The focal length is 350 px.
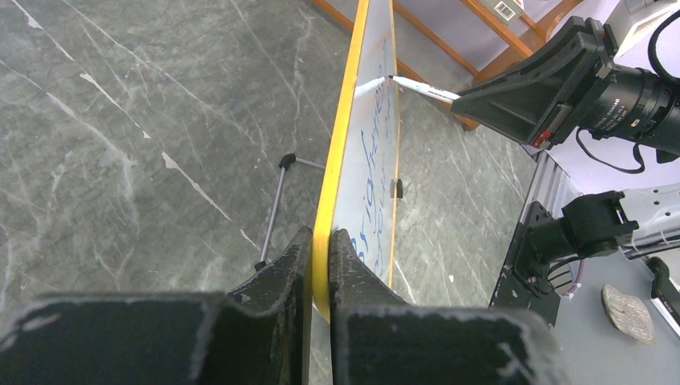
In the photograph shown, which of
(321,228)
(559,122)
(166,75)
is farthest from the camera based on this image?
(166,75)

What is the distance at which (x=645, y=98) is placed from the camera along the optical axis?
278mm

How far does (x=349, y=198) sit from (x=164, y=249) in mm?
232

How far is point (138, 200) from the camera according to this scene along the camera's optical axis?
1.072ft

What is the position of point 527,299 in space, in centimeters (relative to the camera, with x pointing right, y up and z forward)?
(29.8, -16.6, 54.4)

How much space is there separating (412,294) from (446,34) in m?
0.57

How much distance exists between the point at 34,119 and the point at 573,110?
0.48 meters

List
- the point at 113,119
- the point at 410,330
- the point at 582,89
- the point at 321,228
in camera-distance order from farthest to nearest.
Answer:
the point at 113,119, the point at 582,89, the point at 321,228, the point at 410,330

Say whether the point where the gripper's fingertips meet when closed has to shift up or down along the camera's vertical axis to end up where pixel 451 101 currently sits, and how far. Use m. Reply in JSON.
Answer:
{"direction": "up", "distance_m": 0.112}

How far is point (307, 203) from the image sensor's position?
420 mm

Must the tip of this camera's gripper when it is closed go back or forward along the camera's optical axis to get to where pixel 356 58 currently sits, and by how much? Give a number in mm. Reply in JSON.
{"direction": "forward", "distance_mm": 38}

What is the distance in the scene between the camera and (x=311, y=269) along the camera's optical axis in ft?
0.31

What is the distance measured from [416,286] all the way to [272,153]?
0.25m

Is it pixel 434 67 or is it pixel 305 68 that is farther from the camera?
pixel 434 67

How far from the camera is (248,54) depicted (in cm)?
47.3

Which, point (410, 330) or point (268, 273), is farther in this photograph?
point (268, 273)

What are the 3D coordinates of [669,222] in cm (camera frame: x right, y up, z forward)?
(43.8, -3.7, 45.4)

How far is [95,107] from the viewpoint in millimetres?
343

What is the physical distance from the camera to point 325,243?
124 mm

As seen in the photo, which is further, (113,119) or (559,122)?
(113,119)

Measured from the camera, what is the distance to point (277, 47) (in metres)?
0.51

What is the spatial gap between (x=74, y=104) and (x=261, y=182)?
0.644ft

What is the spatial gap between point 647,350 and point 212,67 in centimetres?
91.7

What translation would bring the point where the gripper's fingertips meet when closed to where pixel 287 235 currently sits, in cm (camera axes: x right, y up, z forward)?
(-5.2, -2.8, 24.1)

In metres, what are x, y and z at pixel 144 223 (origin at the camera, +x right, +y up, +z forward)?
(-0.182, -0.027, 0.322)

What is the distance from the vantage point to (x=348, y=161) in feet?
0.54

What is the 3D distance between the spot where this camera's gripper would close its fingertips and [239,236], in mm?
236
